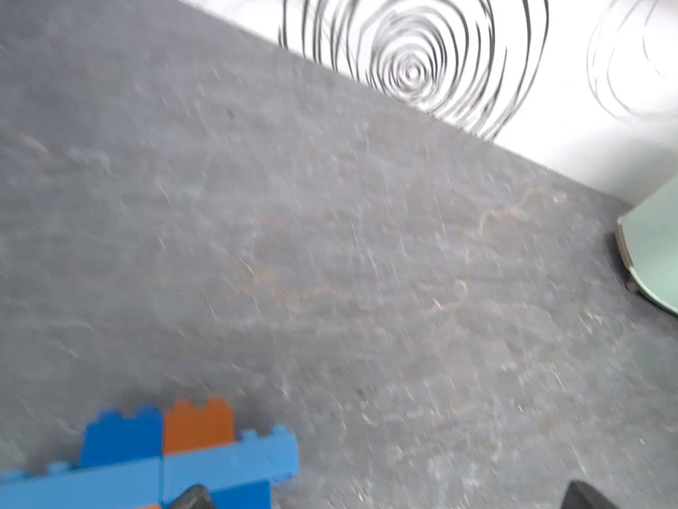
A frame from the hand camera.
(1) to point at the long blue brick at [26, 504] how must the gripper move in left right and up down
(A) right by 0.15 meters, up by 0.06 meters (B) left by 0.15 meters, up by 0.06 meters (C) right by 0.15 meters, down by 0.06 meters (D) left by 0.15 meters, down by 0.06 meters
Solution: (D)
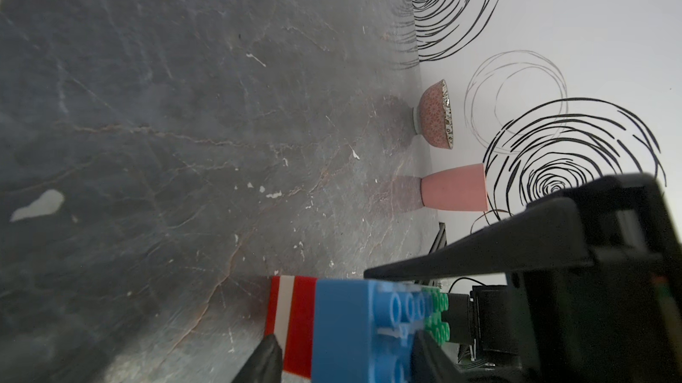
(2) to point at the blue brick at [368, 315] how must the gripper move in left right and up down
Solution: Right by 0.01 meters, up by 0.02 meters
